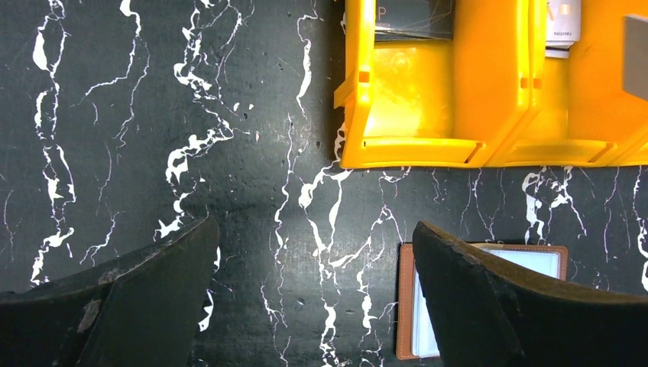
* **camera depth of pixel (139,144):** 26 cm
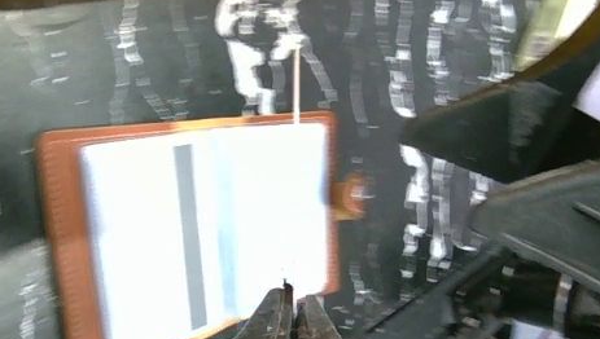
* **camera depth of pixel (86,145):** 22 cm
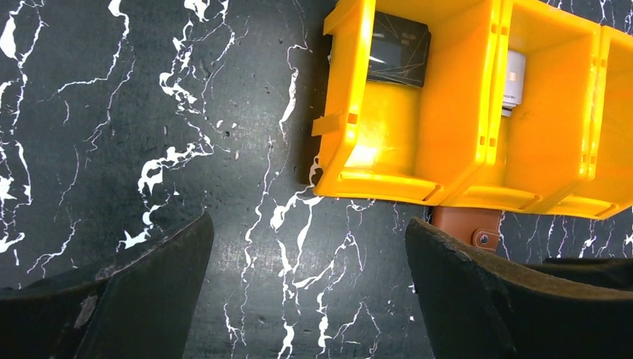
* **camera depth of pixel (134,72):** 24 cm
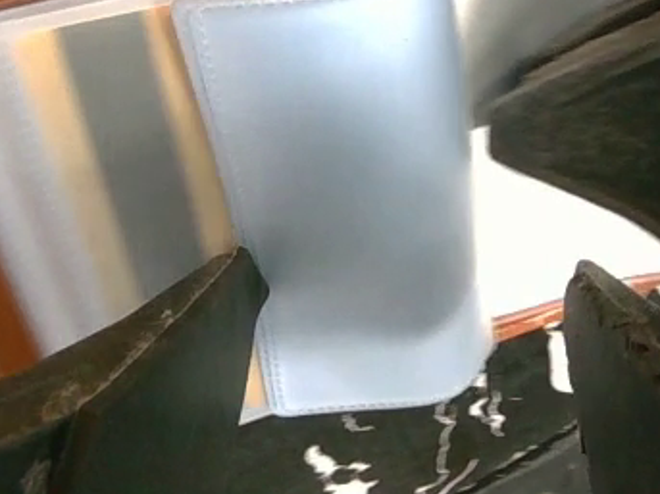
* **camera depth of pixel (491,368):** 21 cm
